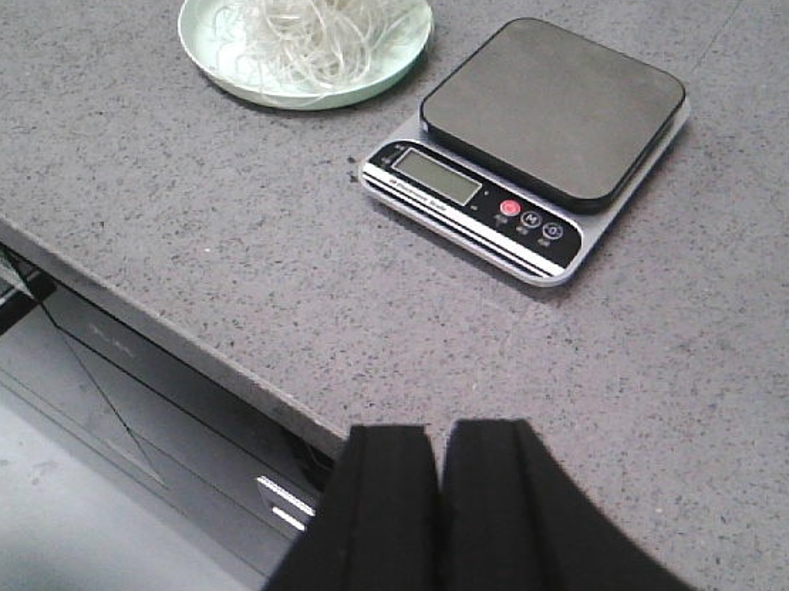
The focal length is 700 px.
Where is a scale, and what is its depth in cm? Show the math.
Location: (518, 159)
Endpoints: (446, 79), (620, 208)
Span in the image = √((620 − 446)² + (208 − 79)²) = 217 px
Real span ≈ 14.1 cm
Distance = focal length × real span / span in the image = 700 × 14.1 / 217 = 45.5 cm
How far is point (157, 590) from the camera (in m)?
1.084
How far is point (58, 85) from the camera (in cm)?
49.3
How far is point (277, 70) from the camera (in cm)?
49.3
